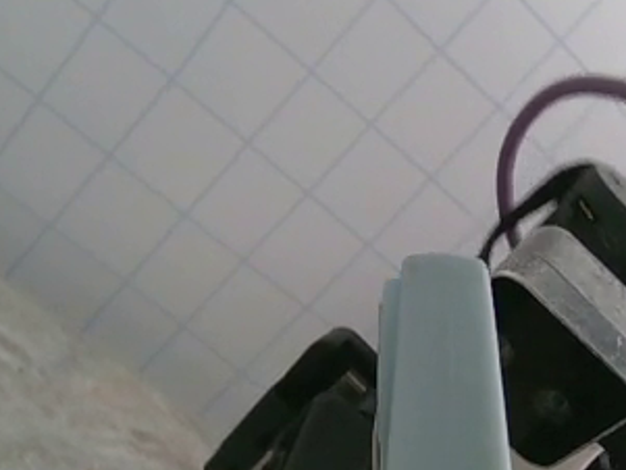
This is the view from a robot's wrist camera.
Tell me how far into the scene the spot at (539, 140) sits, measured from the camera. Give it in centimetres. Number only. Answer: 68.8
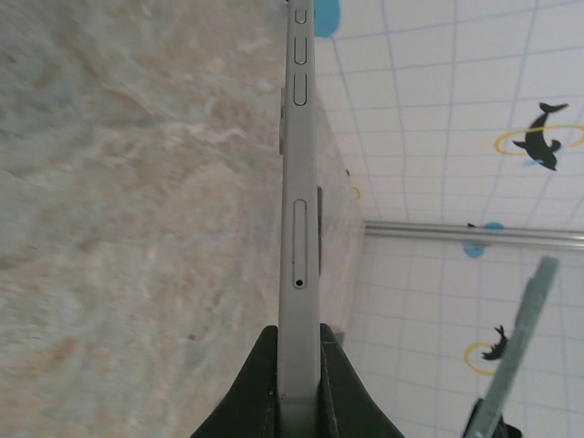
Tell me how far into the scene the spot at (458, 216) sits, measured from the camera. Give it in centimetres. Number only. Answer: 85.7
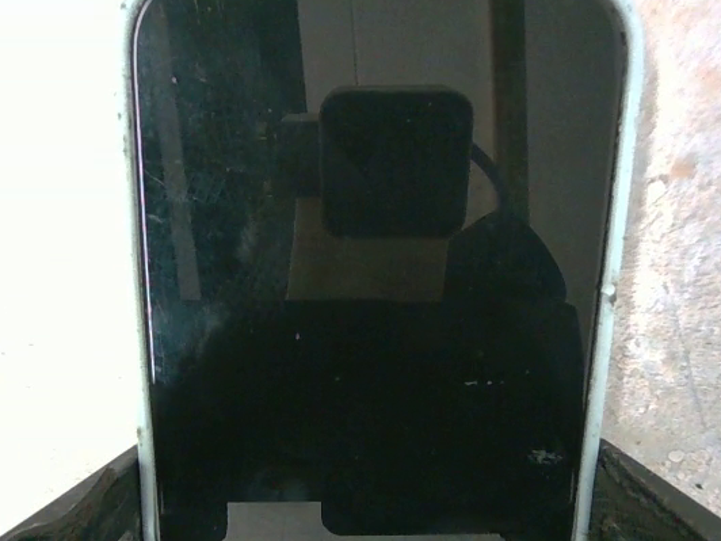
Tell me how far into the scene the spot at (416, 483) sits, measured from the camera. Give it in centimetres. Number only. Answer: 9.1
